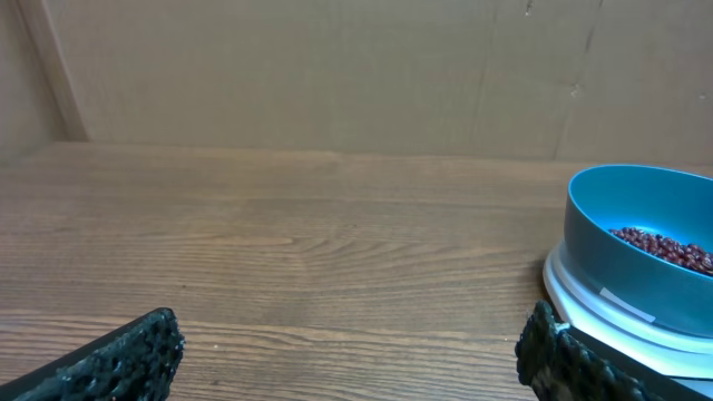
[request] Compute the displacement from the fingertips to the white scale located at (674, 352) in the end-effector frame.
[reply] 22.7 centimeters right, 13.8 centimeters down, 11.3 centimeters forward.
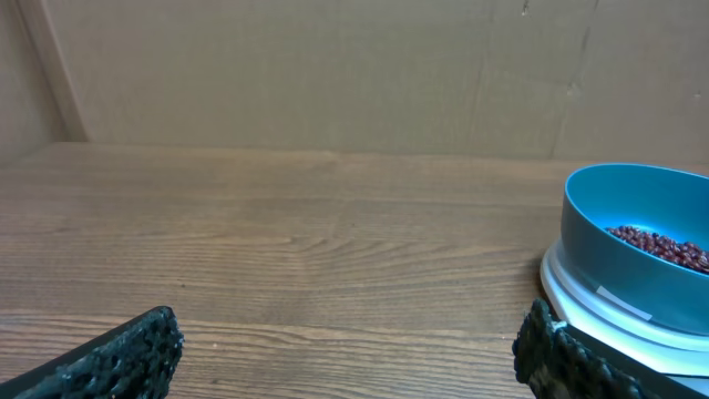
[request] Compute the displacement from the fingertips to the white scale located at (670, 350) in the end-effector frame.
[reply] 22.7 centimeters right, 13.8 centimeters down, 11.3 centimeters forward.
